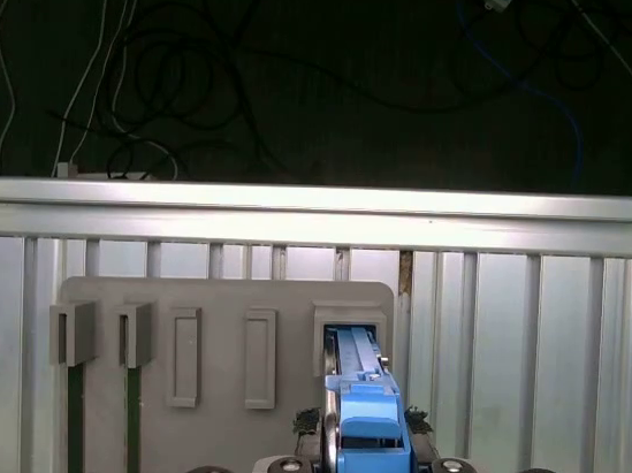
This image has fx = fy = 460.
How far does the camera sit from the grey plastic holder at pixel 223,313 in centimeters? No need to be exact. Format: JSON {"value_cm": 28}
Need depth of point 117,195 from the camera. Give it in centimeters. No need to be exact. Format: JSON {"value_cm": 29}
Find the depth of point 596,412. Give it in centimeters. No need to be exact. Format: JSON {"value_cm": 28}
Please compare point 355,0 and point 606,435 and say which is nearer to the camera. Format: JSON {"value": "point 606,435"}
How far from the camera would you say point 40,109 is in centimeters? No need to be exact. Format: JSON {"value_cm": 117}
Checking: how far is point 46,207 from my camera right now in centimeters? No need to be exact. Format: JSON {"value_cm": 29}
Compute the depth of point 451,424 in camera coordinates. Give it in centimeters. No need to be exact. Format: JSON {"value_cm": 28}
